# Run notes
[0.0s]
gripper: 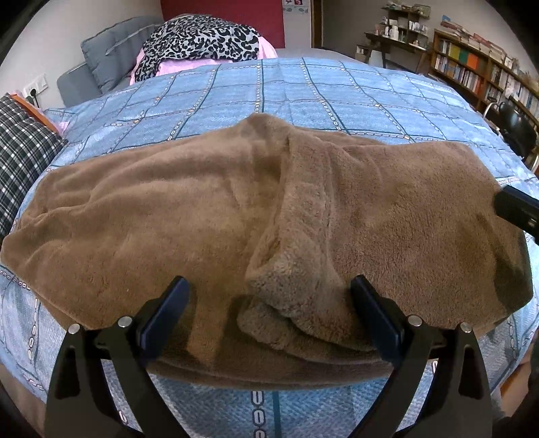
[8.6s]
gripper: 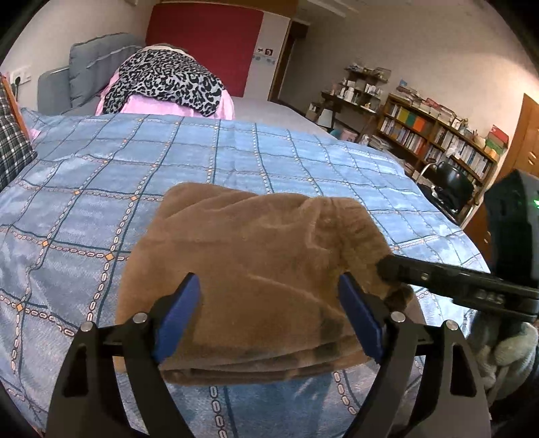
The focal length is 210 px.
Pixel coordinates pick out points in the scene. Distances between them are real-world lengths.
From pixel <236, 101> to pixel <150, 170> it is 86.4 inches.
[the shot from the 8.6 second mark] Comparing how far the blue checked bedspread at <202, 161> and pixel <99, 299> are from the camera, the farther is the blue checked bedspread at <202, 161>.
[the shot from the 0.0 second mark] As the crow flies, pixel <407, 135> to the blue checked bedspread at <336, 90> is 8.3 inches.
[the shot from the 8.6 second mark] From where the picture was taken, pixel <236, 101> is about 84.0 inches away.
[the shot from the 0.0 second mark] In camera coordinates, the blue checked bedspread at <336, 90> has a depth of 15.6 inches.
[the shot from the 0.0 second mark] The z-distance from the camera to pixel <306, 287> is 3.3 inches.
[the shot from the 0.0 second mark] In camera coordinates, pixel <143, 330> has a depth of 2.4 inches.
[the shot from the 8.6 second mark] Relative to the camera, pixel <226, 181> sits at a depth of 16.7 inches.
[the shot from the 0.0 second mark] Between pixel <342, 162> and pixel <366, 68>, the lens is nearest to pixel <342, 162>.
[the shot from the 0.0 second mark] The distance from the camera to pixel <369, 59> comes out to 89.3 inches.
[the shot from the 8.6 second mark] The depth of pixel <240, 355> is 4.5 inches.
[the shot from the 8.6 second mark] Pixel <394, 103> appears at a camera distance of 80.1 inches.
